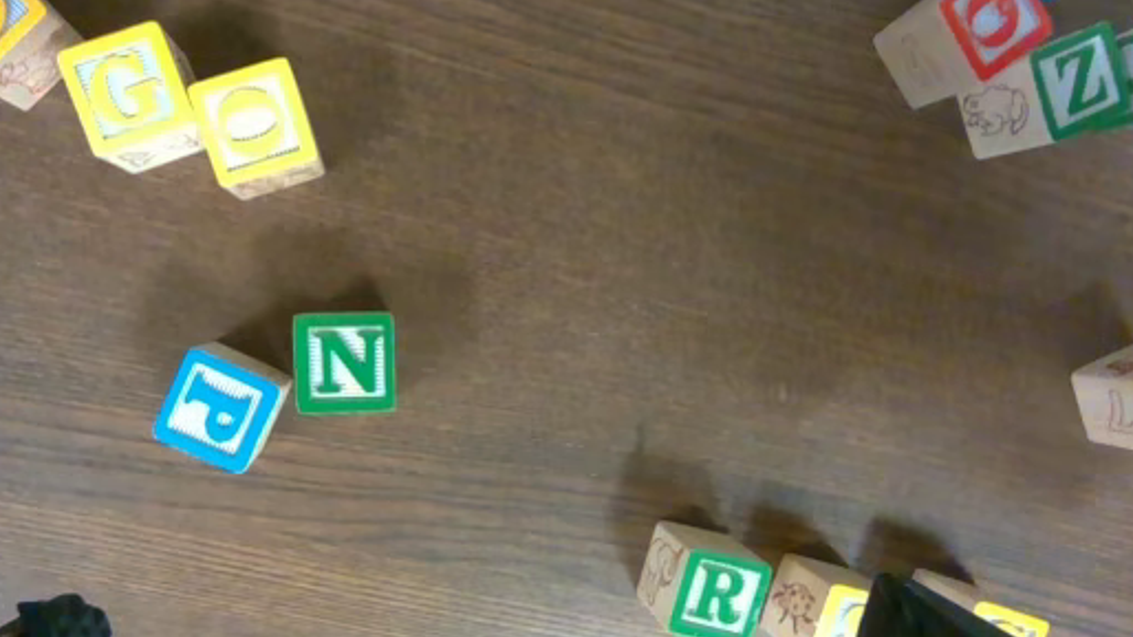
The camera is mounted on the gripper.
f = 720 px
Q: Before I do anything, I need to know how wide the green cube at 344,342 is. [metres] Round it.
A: 0.03 metres
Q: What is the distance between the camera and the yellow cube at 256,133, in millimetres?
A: 207 millimetres
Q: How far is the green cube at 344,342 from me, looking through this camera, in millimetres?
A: 216 millimetres
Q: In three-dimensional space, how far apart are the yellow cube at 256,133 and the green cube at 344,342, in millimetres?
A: 66 millimetres
